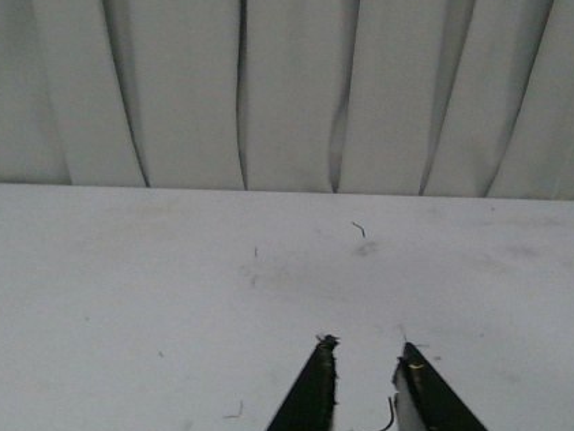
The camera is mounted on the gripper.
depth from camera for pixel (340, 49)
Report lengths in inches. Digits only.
22.7

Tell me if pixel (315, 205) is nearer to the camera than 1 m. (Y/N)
Y

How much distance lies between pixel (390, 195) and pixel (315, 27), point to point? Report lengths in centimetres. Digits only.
23.9

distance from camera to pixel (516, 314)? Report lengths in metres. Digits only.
0.501

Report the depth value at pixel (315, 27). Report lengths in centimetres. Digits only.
56.1

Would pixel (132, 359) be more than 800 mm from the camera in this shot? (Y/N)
N

